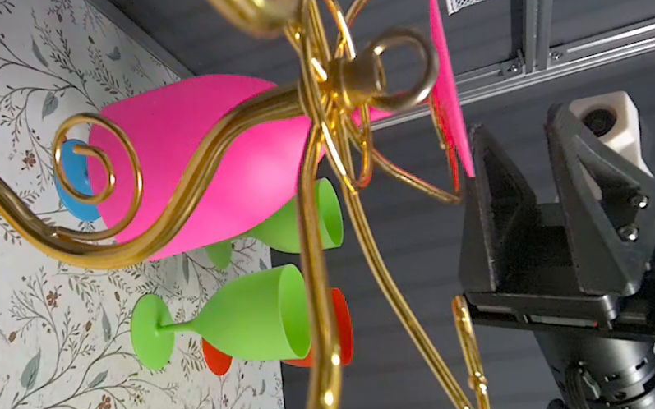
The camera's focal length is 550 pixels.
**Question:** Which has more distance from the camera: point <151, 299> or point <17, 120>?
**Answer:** point <151, 299>

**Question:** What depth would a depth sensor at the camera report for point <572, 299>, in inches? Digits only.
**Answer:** 10.8

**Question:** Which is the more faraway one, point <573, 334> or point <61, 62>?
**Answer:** point <61, 62>

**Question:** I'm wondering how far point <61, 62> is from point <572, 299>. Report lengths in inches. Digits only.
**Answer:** 18.5

